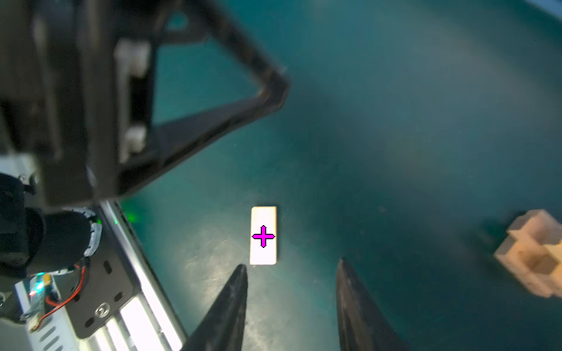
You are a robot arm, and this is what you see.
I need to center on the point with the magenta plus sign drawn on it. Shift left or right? Pretty sure it's left.
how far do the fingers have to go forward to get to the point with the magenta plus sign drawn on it Estimated 4.3 inches.
